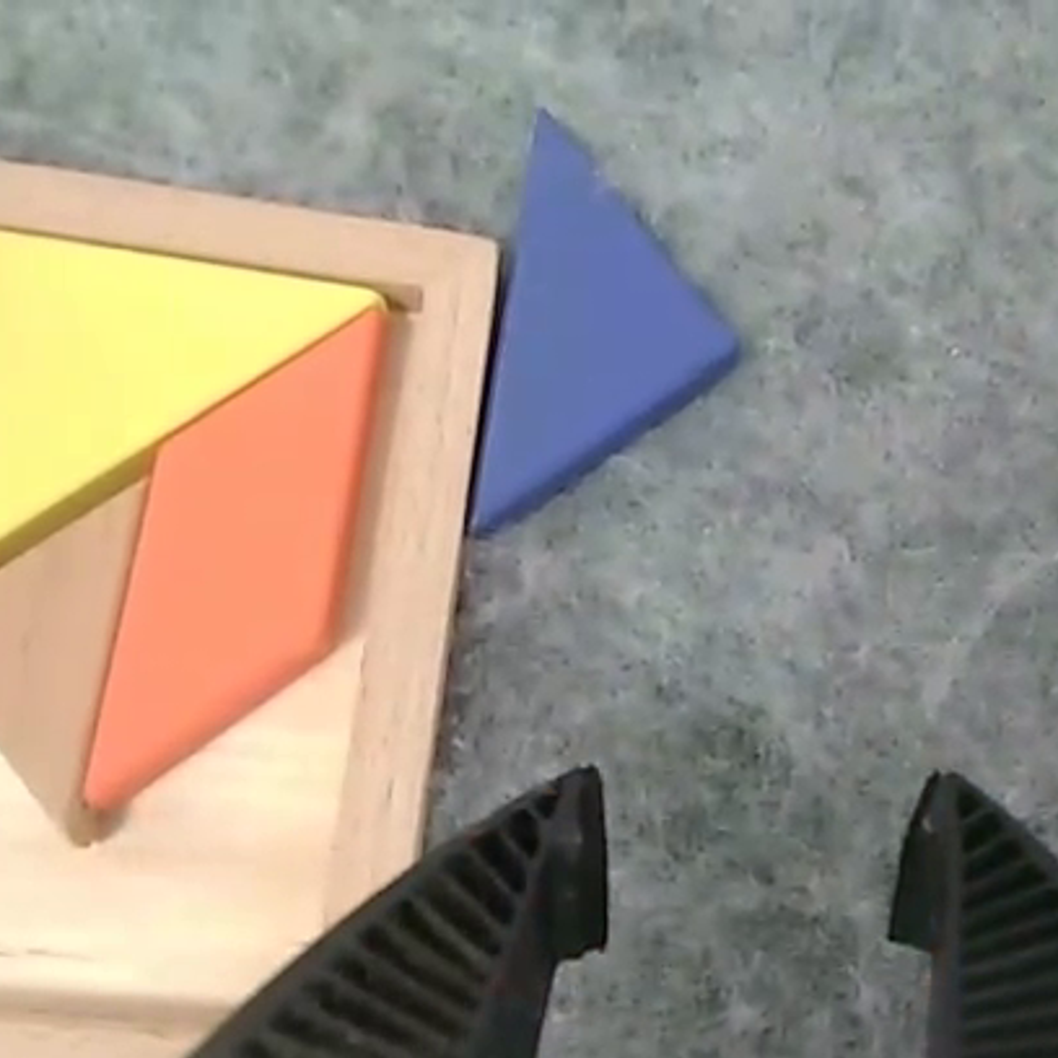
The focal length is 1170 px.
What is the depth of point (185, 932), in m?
0.150
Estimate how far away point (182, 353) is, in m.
0.160
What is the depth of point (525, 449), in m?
0.165
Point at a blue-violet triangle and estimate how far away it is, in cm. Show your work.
Pixel: (579, 325)
Edges: (502, 321), (735, 361)
Size in pixels = √((735 - 502)² + (361 - 321)²) = 236 px
Physical size ≈ 3.4 cm
Distance = focal length × physical size / size in pixels = 1170 × 3.4 / 236 = 16.9 cm
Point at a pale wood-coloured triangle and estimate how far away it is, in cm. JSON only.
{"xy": [37, 662], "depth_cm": 14.9}
